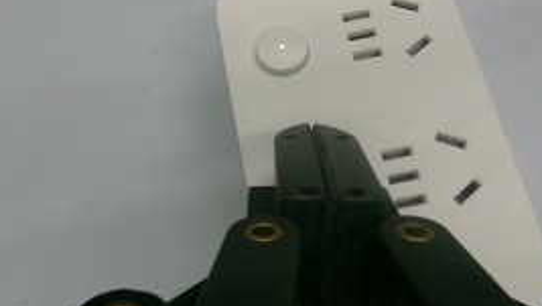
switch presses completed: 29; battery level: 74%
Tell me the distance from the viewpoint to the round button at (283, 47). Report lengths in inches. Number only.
4.9

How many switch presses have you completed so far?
I have completed 29 switch presses.

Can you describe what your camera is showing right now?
A black gripper is held over a white power strip with a round button and several socket slots, lying on a plain pale grey surface.

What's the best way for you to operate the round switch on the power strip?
Press it gently with closed fingertips.

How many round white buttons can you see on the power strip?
There is one round white button.

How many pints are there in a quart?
Two pints.

